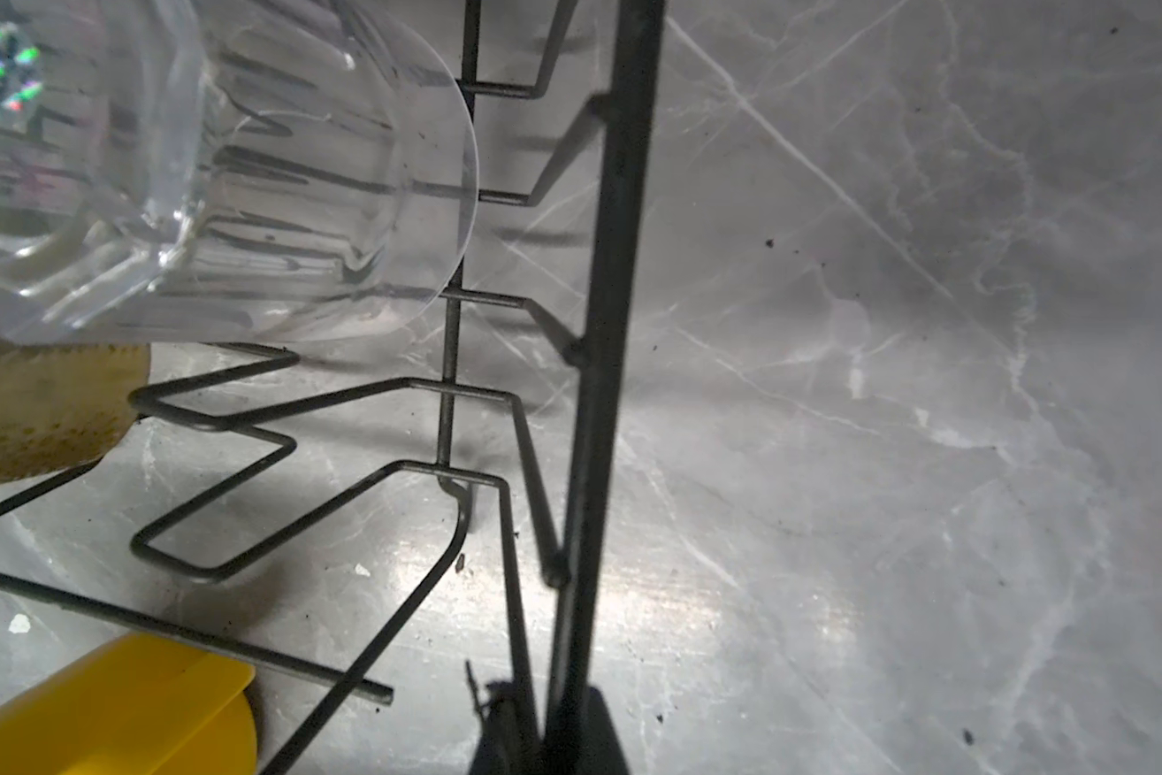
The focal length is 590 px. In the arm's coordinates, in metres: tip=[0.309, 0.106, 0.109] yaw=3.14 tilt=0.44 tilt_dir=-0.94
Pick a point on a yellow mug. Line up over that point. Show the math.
Yellow mug: at (106, 767)
Where the gripper would land: (620, 511)
Gap right in the picture: about -0.122 m
Gap up in the picture: about -0.048 m
Picture right, in the arm's axes = (cos(yaw), sin(yaw)) = (cos(3.14), sin(3.14)) = (-1.000, 0.002)
Picture up, in the arm's axes = (-sin(yaw), cos(yaw)) = (-0.002, -1.000)
Move = gap right * picture right + gap up * picture up = -0.122 * (-1.000, 0.002) + (-0.048) * (-0.002, -1.000) = (0.122, 0.048) m
New position = tip + move = (0.309, 0.106) + (0.122, 0.048) = (0.431, 0.154) m
Distance to move = sqrt(0.122^2 + 0.048^2) = 0.131 m
Lined up to begin with (within 0.02 m)? 0.131 >= 0.02, so no
